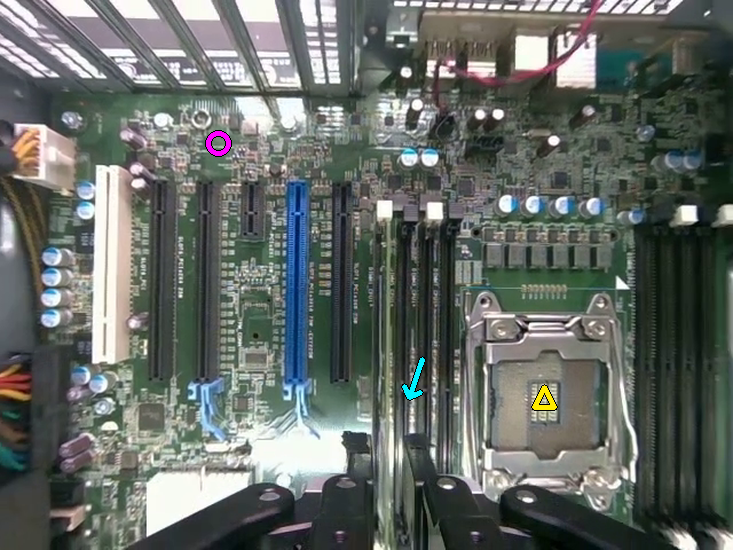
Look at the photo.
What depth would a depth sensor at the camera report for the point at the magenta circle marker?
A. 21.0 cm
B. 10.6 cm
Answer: A. 21.0 cm
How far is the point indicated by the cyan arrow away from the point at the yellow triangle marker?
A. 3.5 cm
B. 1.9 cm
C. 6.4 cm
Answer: C. 6.4 cm
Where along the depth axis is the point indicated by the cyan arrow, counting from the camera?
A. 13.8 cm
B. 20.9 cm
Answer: B. 20.9 cm
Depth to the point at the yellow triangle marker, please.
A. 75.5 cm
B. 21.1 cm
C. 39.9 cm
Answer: B. 21.1 cm
